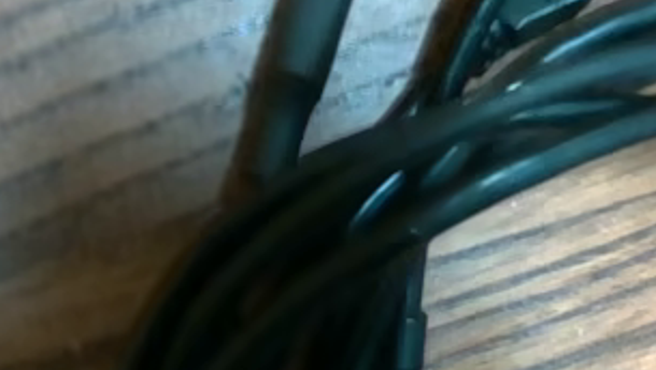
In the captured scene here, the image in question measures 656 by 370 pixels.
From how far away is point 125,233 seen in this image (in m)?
0.10

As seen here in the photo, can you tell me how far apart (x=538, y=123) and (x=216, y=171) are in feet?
0.15

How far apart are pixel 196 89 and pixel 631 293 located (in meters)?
0.07

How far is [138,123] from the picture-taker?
0.10 meters

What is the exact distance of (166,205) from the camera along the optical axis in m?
0.10

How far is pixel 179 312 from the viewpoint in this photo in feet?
0.31

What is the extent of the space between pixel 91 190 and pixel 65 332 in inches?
0.80

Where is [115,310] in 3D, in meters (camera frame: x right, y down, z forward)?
(-0.030, 0.018, 0.098)

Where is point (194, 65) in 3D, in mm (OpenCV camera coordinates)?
(-19, -17, 100)

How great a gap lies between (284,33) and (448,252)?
0.132ft

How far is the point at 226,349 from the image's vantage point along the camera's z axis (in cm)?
8.9

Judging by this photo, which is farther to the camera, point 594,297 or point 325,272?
point 594,297

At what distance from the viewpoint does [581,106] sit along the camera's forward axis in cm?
8.7

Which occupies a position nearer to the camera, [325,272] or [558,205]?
[325,272]

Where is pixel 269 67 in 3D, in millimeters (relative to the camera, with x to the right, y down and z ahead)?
(-8, -16, 100)

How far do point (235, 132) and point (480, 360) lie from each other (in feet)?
0.17

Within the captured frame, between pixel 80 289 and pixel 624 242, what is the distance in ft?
0.27

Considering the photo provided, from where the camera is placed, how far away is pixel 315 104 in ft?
0.33

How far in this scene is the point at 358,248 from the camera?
0.09 metres

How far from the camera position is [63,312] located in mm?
98

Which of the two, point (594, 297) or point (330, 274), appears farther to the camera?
point (594, 297)
